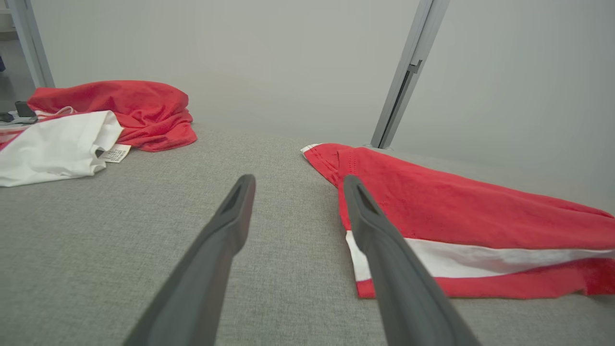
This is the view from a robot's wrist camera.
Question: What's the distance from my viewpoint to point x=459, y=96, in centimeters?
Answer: I'd say 66.2 cm.

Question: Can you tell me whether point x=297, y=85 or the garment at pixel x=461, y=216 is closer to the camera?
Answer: The nearer one is the garment at pixel x=461, y=216.

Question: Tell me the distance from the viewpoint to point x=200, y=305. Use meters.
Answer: Around 0.057 m.

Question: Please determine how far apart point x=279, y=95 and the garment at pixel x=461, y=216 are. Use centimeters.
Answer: roughly 56.8 cm

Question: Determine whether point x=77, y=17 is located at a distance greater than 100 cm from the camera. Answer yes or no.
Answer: No

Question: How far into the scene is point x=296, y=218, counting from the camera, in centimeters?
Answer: The camera is 23.5 cm from point x=296, y=218.

